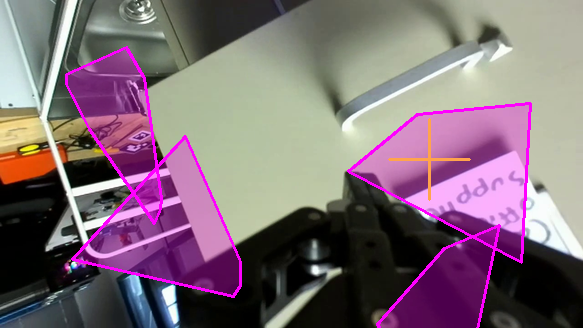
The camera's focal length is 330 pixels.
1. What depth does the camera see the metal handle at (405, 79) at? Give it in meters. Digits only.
0.185
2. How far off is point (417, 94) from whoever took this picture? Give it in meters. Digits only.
0.217
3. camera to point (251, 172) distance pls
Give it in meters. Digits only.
0.231
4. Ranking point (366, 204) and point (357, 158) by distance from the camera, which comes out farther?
point (357, 158)
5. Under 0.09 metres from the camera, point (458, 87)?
No.
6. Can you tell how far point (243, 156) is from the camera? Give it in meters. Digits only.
0.232
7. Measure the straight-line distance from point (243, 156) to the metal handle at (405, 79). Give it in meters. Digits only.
0.115
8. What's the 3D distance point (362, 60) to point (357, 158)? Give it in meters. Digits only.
0.064
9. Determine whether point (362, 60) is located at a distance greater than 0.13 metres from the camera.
Yes.
